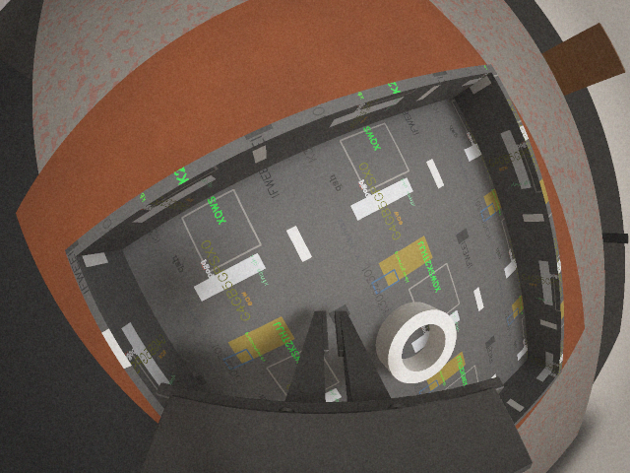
how do i move the hand so it points straight at the tray near 340,241, left/right and up/down
Measure in inches.
=> Right 0.2 inches / up 1.1 inches.
Looking at the wrist feed, should the fingers be moved up or down to point at the roll of tape near 430,352?
=> Down.
Test item: indicate whether the roll of tape near 430,352 is located left or right of the gripper.
=> Right.
